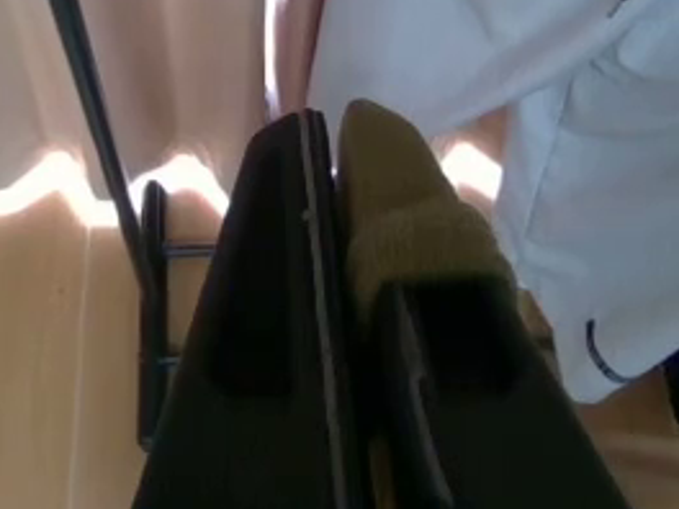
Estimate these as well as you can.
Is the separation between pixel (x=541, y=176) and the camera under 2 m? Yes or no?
Yes.
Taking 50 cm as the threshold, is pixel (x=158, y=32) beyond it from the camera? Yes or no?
Yes.
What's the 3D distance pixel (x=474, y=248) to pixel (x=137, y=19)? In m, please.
Close to 0.977 m.
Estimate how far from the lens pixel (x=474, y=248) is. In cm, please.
9.4 cm or so.
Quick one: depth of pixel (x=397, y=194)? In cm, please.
It's 10.2 cm away.
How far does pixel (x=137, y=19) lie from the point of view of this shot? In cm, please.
I'd estimate 99.3 cm.
